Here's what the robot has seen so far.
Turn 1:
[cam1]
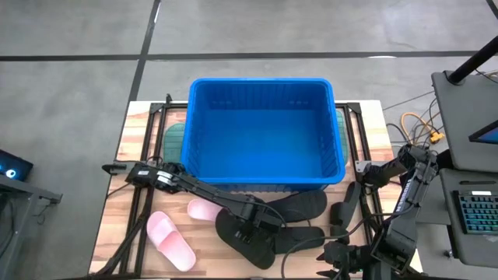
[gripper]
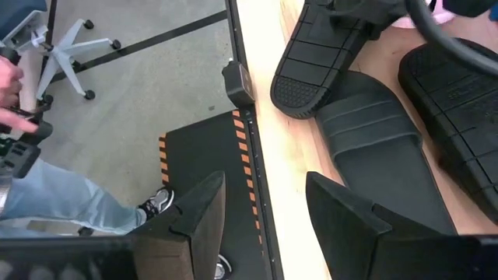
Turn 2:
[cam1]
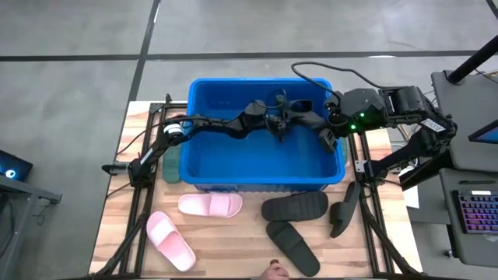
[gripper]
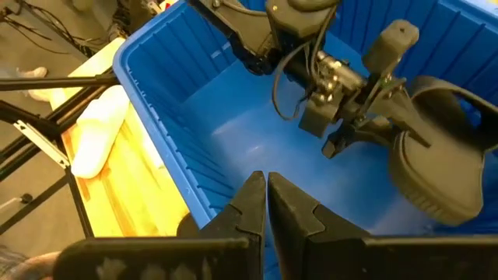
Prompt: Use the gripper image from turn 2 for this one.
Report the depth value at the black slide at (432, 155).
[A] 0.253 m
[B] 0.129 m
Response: [A]

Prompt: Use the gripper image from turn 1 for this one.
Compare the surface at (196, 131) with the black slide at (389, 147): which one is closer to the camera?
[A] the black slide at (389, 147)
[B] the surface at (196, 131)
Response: [A]

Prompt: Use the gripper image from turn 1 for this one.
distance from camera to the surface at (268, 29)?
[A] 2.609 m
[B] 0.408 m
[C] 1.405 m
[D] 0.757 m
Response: [B]

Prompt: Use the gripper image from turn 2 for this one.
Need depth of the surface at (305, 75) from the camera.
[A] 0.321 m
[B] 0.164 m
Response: [A]

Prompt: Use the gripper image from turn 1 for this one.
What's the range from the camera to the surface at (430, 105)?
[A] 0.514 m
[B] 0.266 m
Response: [B]

